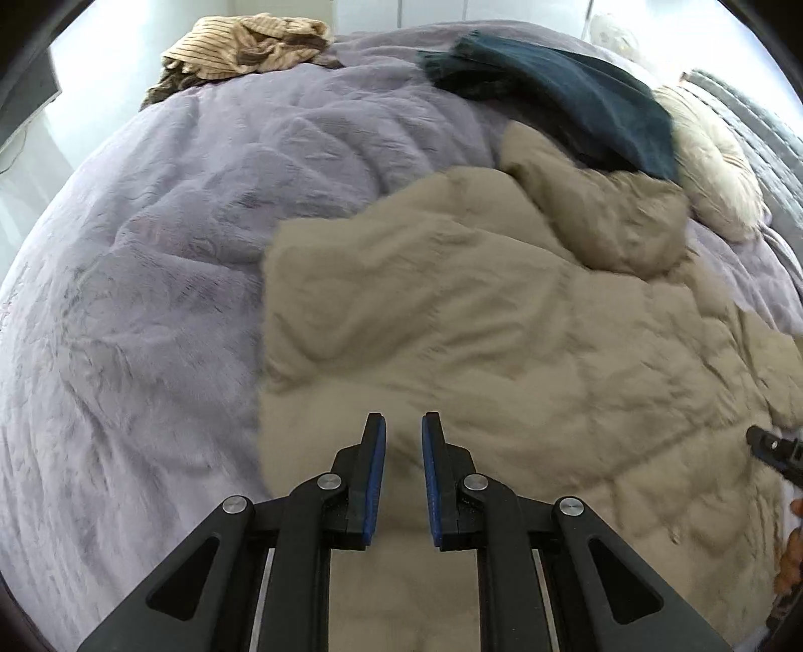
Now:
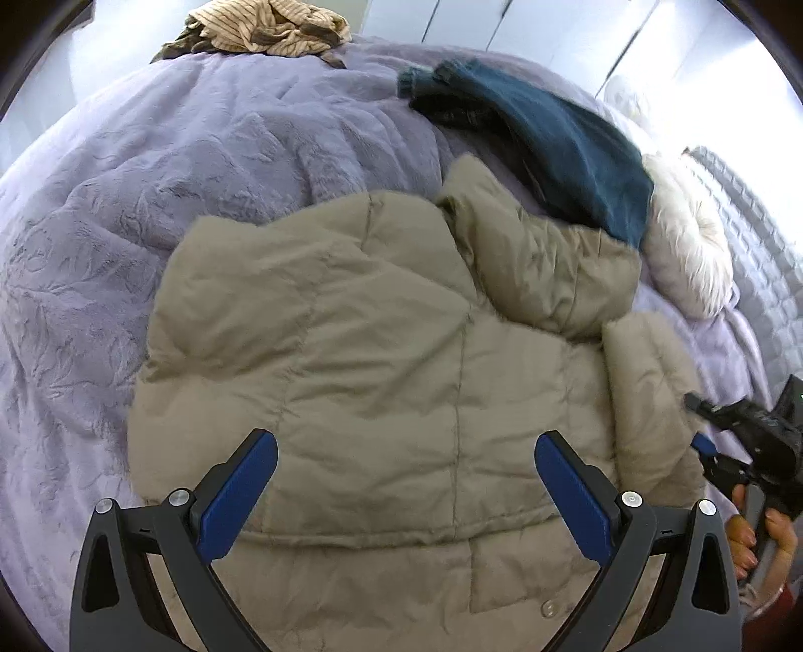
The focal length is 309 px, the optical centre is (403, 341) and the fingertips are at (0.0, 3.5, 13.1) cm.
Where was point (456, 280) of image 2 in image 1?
[544, 239]
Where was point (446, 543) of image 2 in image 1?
[592, 483]
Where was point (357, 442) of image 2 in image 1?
[508, 402]
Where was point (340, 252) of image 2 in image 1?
[447, 229]
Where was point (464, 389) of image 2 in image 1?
[580, 337]
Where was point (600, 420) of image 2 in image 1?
[686, 348]
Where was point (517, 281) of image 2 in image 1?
[593, 232]
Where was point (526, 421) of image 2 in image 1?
[632, 357]
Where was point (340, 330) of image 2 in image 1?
[468, 302]
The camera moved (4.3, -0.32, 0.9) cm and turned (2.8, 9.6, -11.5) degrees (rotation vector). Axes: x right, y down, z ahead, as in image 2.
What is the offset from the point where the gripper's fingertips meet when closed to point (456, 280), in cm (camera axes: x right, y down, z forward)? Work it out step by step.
In image 1: (544, 239)
Lens distortion: too large to triangulate
Depth ≈ 21.2 cm
Right of the camera ≈ 3.8 cm
Down from the camera ≈ -4.3 cm
Offset = (right, down, depth) - fingertips = (3.8, -4.3, 21.2) - (0.0, 3.5, 13.1) = (3.8, -7.8, 8.1) cm
Between the fingers? no
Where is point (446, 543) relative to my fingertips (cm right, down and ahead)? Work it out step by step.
In image 1: (592, 483)
Lens distortion: too large to triangulate
Depth ≈ 14.7 cm
Right of the camera ≈ 2.4 cm
Down from the camera ≈ 11.5 cm
Offset = (right, down, depth) - fingertips = (2.4, 11.5, 14.7) - (0.0, 3.5, 13.1) = (2.4, 8.0, 1.6) cm
Between the fingers? no
